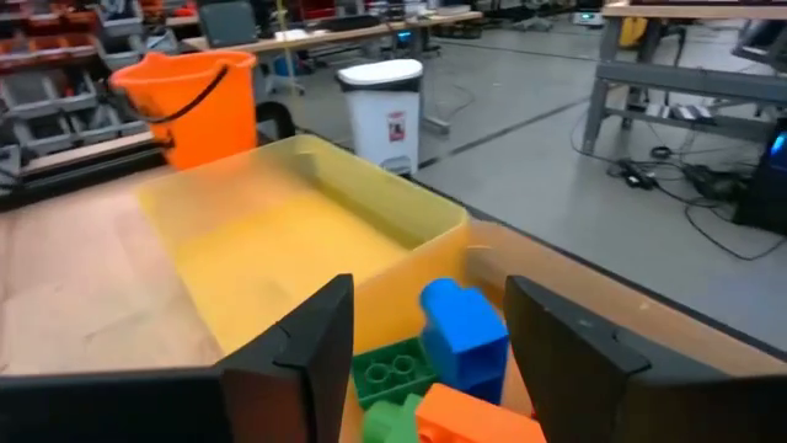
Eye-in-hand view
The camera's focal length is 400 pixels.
Along the tool axis, the blue brick at (x=464, y=335) sits beyond the tool tip by 7.4 cm.
Lining my fingers up with the blue brick at (x=464, y=335) takes a sideways move of 2.4 cm to the right.
In the wrist camera image, the vertical offset of the blue brick at (x=464, y=335) from the gripper's pointing line is 6.9 cm down.
